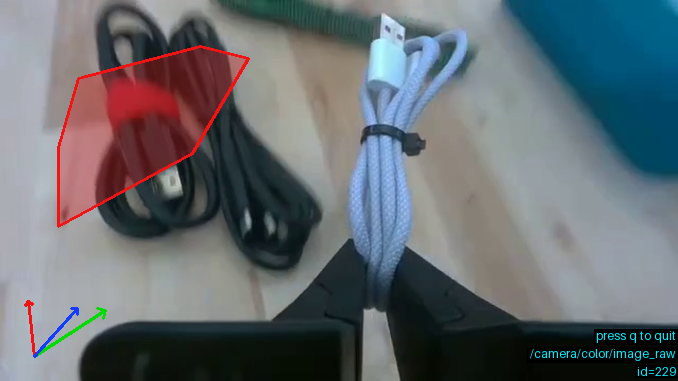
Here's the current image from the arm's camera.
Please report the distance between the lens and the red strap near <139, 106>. 15.1 centimeters.
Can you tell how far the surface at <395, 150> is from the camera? 9.7 centimeters.
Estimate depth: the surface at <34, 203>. 15.3 centimeters.
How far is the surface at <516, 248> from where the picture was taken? 16.1 centimeters.
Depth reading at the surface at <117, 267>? 14.3 centimeters.
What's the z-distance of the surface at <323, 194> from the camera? 16.7 centimeters.
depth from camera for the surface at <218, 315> 13.8 centimeters.
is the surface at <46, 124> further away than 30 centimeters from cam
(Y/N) N.
